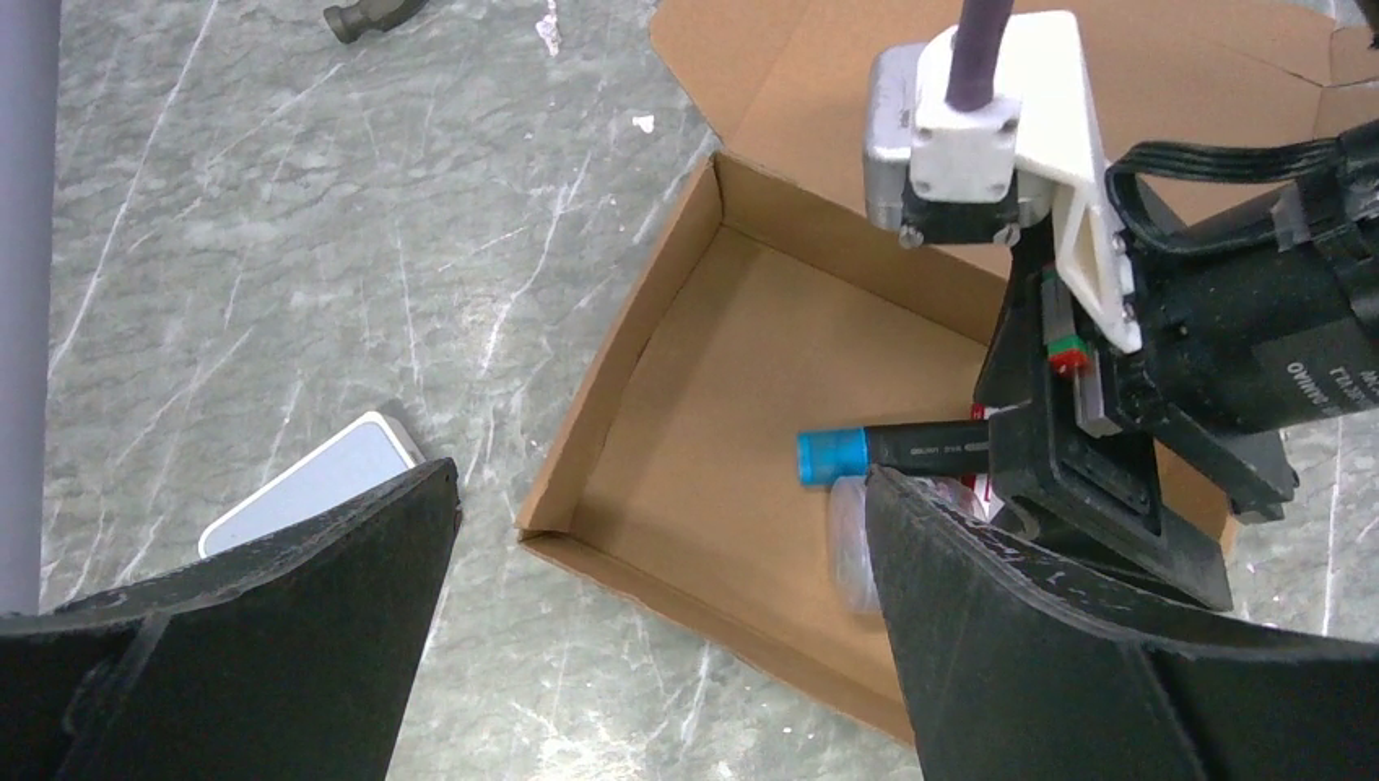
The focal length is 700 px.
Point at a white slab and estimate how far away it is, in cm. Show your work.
Pixel: (309, 480)
Opposite edges: (202, 533), (407, 431)
Span in the image = √((407 − 202)² + (533 − 431)²) = 229 px
Real span ≈ 10.4 cm
Distance from the camera = focal length × real span / span in the image = 700 × 10.4 / 229 = 31.8 cm
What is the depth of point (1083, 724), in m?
0.067
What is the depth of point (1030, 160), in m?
0.147
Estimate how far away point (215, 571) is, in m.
0.087
